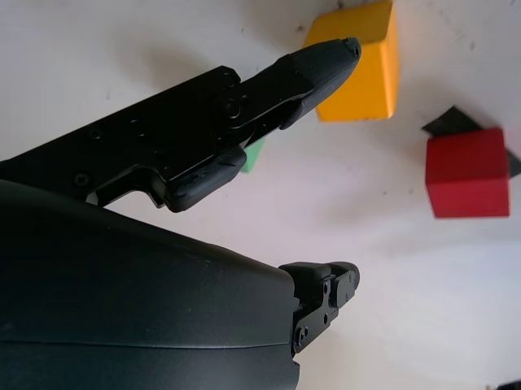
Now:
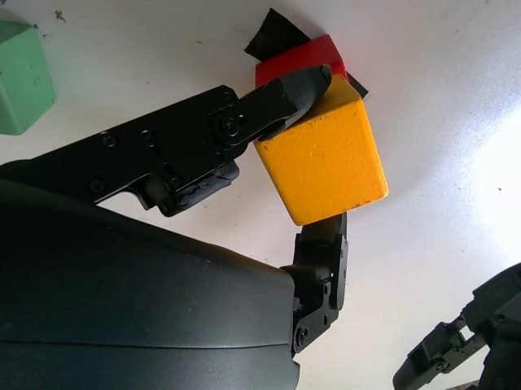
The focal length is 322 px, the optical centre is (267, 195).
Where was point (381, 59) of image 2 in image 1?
out of view
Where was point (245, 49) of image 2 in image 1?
[422, 128]
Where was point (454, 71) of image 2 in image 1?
out of view
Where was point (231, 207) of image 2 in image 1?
[374, 220]
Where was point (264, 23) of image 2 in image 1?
[444, 114]
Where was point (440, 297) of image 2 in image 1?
out of view
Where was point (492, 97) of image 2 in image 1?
out of view
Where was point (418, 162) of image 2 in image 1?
out of view
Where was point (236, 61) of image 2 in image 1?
[411, 134]
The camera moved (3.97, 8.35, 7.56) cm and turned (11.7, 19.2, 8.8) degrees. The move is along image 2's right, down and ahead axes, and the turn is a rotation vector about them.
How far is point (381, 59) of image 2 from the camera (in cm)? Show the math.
Same point in image 1: out of view, so can't triangulate
Depth by eye ≈ 21.0 cm
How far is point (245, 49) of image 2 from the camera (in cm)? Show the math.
Same point in image 1: (422, 128)
Lens distortion: small
Corrected for the turn = (422, 128) rotated by (-11.7, -19.2, -8.8) degrees = (296, 185)
Disparity in y = 185 − 49 = 136 px
Pixels from centre = 185 − 195 = -10 px
Depth = (focal length × move down − pixels from centre × move ahead) / disparity = (322 × 8.35 − (-10) × 7.56) / 136 = (2688.7 − (-75.6)) / 136 = 2764.3 / 136 = 20.3 cm
